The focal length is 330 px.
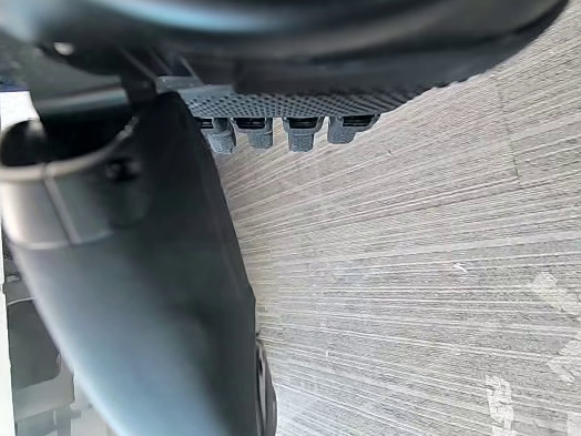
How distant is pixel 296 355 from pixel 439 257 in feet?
1.84

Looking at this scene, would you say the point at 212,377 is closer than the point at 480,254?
Yes

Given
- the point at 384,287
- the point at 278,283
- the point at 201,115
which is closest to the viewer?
the point at 201,115

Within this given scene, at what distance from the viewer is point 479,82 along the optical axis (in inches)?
23.77

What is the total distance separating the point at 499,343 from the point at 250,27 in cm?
72.5

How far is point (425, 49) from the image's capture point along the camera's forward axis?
0.06 m

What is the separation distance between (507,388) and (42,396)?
1.07m

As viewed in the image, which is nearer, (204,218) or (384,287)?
(204,218)

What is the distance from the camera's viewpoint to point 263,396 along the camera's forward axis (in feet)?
0.28

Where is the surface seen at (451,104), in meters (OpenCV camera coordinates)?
(0.303, -0.213, 0.642)

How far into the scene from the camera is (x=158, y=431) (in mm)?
64

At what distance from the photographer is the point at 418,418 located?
74.1 centimetres

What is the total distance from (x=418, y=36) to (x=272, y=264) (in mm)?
1056

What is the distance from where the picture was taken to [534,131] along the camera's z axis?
551mm

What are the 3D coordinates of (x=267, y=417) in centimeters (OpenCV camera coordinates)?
(-0.6, 5.3, 8.9)

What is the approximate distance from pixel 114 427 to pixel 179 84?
6.9cm

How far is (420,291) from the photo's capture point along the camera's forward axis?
718 millimetres

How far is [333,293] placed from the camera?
90.0 centimetres

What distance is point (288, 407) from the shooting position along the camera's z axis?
107.3 centimetres

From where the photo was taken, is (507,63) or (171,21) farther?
(507,63)

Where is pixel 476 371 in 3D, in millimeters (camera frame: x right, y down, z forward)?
(347, 288, 648)

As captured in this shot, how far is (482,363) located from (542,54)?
1.765 feet

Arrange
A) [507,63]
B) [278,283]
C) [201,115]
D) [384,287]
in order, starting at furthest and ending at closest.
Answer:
[278,283] → [384,287] → [507,63] → [201,115]
